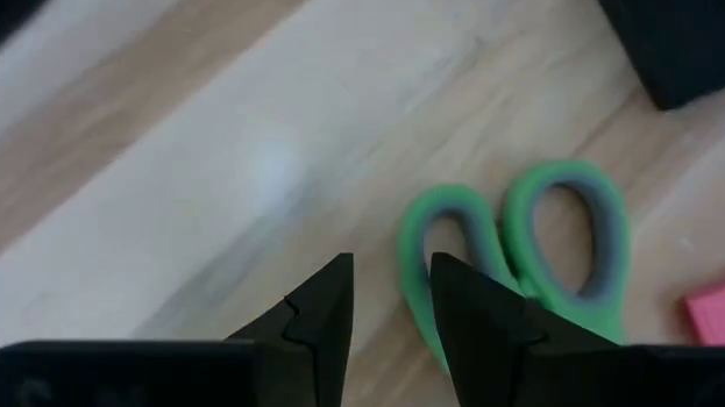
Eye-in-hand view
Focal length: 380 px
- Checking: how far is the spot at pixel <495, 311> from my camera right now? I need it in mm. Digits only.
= 70
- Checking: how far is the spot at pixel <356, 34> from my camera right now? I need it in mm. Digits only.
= 126
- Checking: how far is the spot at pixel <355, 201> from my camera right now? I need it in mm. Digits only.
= 122
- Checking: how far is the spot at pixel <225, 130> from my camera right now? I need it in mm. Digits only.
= 120
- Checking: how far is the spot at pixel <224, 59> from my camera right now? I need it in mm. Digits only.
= 122
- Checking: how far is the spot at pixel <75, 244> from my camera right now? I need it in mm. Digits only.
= 114
